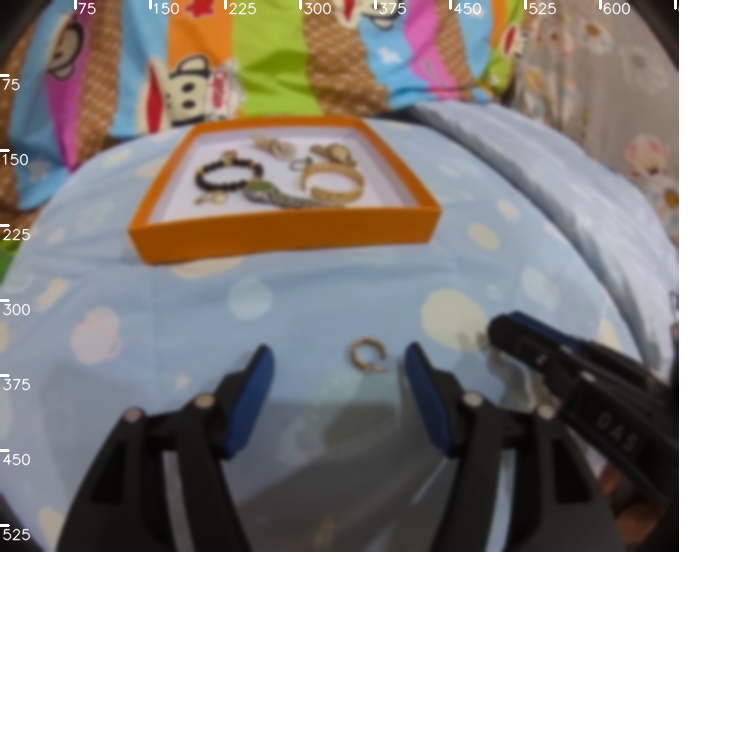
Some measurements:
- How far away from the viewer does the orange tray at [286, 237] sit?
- About 158 mm
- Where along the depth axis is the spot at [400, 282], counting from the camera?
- About 163 mm
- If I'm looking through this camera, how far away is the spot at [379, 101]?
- About 427 mm
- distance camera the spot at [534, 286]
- About 180 mm
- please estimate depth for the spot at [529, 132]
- About 526 mm
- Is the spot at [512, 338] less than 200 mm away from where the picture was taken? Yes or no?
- Yes
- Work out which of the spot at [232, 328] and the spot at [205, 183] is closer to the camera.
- The spot at [232, 328]
